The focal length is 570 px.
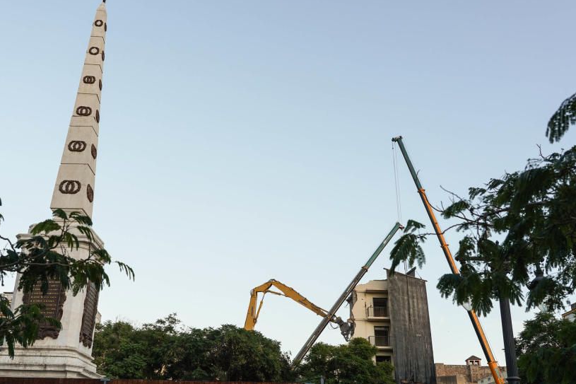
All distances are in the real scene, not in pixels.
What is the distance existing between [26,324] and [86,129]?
11.7m

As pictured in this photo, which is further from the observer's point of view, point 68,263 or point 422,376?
point 422,376

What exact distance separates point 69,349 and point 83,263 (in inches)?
367

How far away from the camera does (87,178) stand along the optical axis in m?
19.6

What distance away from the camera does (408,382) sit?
4672 cm

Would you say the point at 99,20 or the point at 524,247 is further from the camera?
the point at 99,20

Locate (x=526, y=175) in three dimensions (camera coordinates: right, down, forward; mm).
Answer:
(2379, -168, 5820)

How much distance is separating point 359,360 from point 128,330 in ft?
58.1

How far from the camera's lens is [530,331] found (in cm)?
3454

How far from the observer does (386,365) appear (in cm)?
4883

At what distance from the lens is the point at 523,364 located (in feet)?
28.7

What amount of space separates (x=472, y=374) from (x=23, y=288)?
6356 cm

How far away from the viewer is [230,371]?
34216mm

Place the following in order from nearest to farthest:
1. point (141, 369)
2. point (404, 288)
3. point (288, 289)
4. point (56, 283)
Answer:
point (56, 283) → point (141, 369) → point (288, 289) → point (404, 288)

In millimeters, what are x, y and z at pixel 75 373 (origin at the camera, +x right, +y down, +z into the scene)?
(-6564, 5604, 17378)

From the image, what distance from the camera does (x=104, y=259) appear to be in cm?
955

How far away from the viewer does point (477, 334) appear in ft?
126

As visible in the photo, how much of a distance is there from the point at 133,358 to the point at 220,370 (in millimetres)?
5267

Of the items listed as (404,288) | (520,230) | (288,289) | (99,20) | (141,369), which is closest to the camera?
(520,230)

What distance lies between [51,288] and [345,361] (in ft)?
99.2

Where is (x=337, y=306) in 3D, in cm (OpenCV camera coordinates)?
(437, 1015, 5081)

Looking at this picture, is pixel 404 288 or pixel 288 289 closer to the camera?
pixel 288 289

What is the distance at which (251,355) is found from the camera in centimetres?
3426
